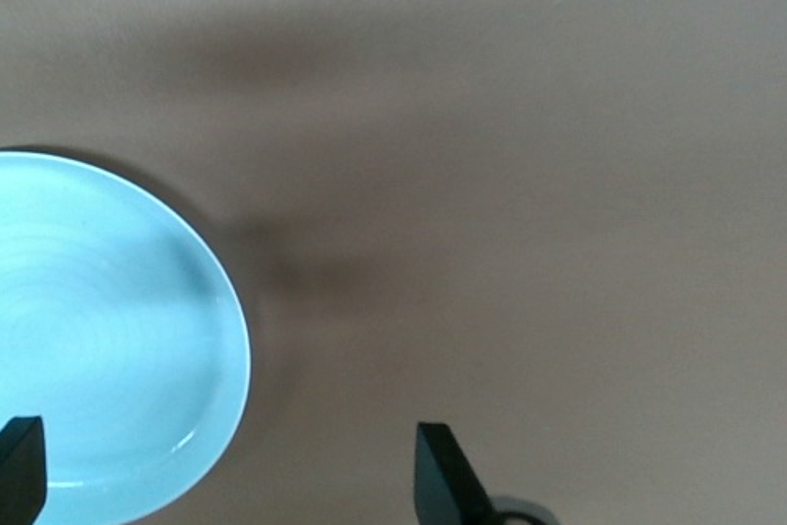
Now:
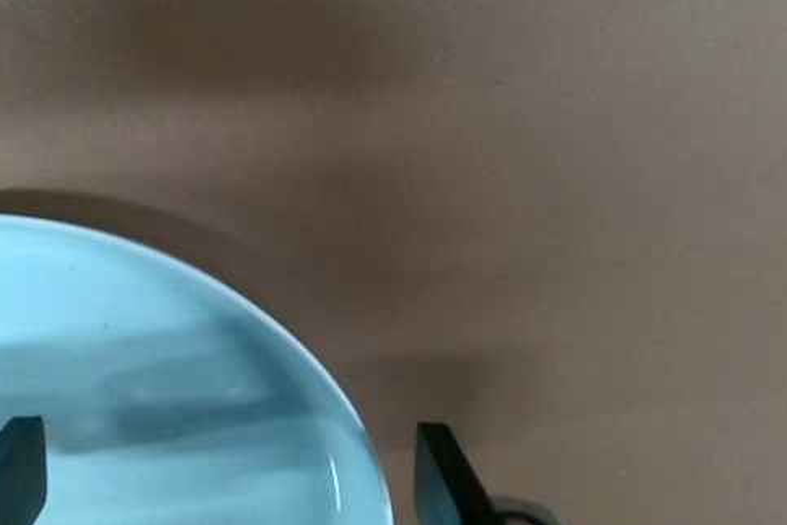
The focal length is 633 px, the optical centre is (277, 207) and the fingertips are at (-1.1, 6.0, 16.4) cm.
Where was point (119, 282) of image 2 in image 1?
[96, 200]
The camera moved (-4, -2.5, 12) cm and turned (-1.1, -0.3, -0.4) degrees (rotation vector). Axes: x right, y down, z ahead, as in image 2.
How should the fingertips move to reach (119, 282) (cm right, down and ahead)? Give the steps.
Same point in image 1: (96, 200)
Lens distortion: small
With the camera's turn undone = (96, 200) rotated by (1.1, 0.3, 0.4) degrees = (100, 187)
Shift in y = 187 - 282 = -95 px
Pixels from centre = 187 - 207 = -20 px
Depth = (focal length * move down - pixels from centre * move ahead) / shift = (633 * (-2.5) - (-20) * 12) / (-95) = (-1582.5 - (-240)) / (-95) = -1342.5 / (-95) = 14.1 cm
Right of the camera = (x - centre x) * depth / focal length = (119 - 277) * 14.1 / 633 = -3.5 cm
Down from the camera = (y - centre y) * depth / focal length = (282 - 207) * 14.1 / 633 = 1.7 cm
Offset = (right, down, depth) - fingertips = (-3.5, 1.7, 14.1) - (-1.1, 6.0, 16.4) = (-2.4, -4.3, -2.3) cm
Between the fingers? no
